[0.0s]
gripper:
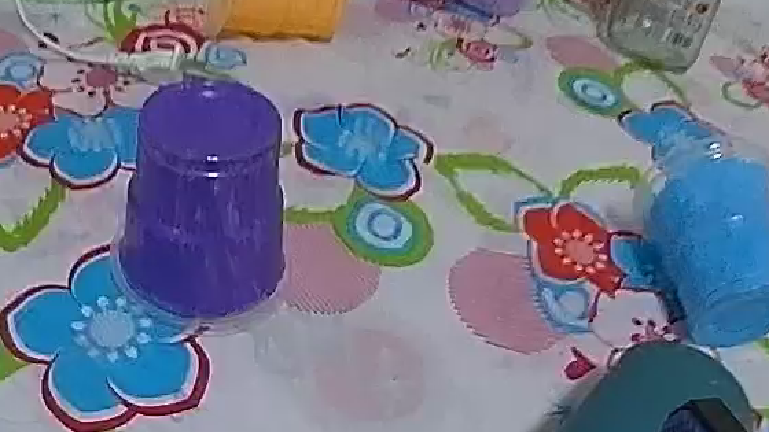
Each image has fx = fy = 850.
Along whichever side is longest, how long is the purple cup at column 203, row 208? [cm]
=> 9.4
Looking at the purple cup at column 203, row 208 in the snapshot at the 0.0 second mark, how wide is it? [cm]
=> 5.9
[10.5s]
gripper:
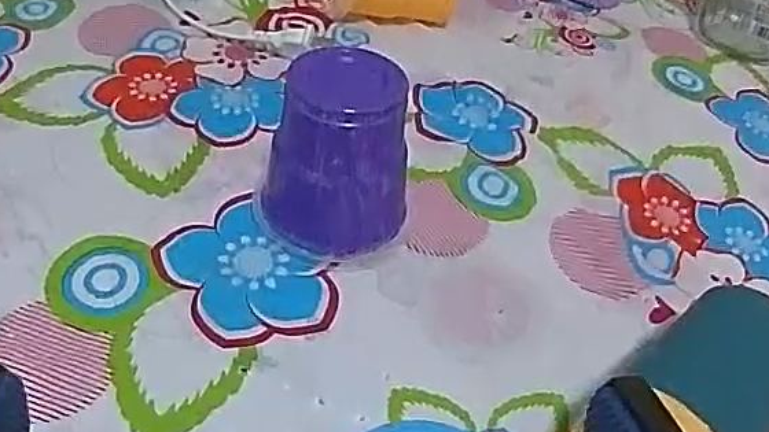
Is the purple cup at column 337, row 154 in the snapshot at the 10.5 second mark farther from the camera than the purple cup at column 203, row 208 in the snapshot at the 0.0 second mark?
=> yes
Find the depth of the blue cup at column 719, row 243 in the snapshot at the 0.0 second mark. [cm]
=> 35.3
